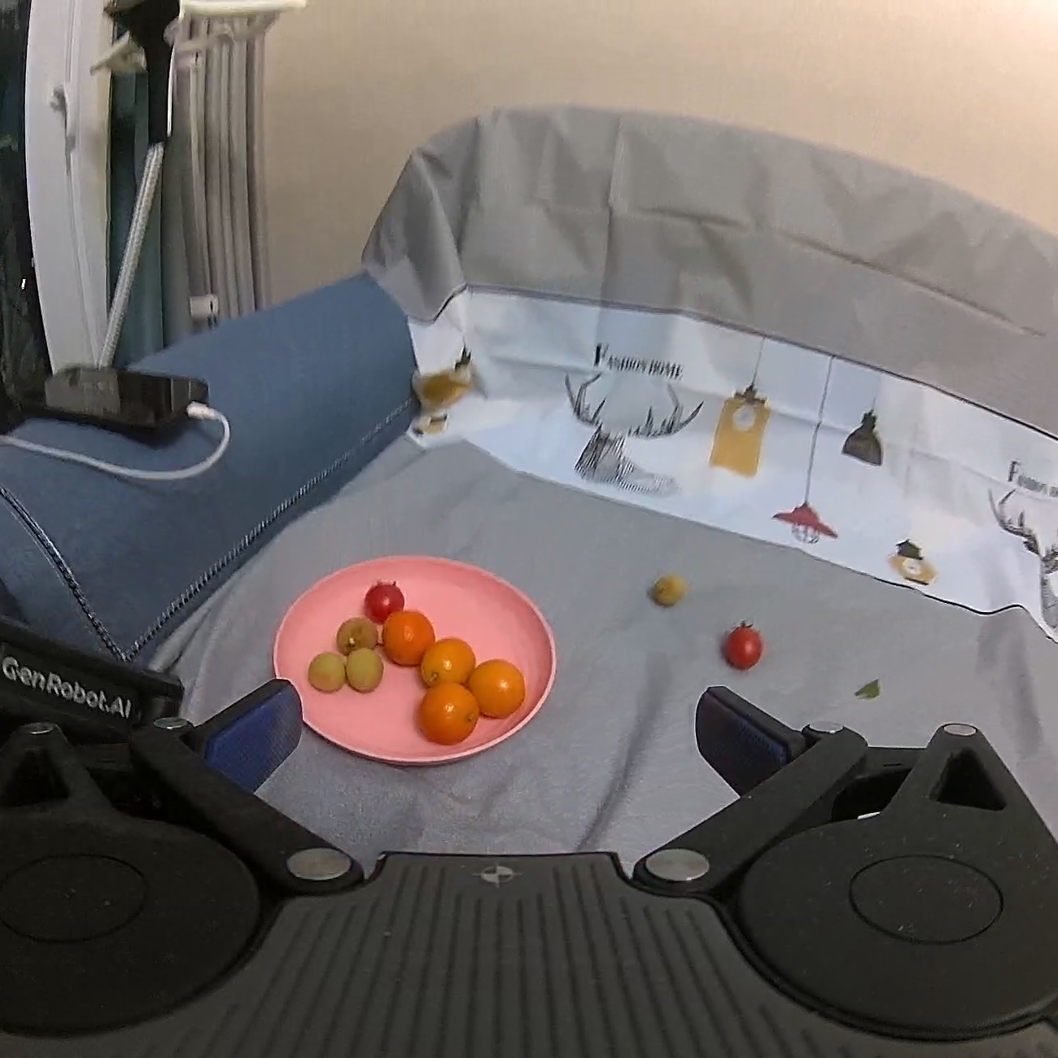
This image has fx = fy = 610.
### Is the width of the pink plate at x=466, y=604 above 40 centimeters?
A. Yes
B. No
B. No

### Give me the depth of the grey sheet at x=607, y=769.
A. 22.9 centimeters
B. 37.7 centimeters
B. 37.7 centimeters

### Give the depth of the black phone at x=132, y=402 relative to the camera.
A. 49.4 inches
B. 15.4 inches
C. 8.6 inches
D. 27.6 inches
B. 15.4 inches

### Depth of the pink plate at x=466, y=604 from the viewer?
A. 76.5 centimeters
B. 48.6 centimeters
B. 48.6 centimeters

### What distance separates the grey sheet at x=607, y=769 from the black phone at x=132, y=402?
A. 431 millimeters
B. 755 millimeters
A. 431 millimeters

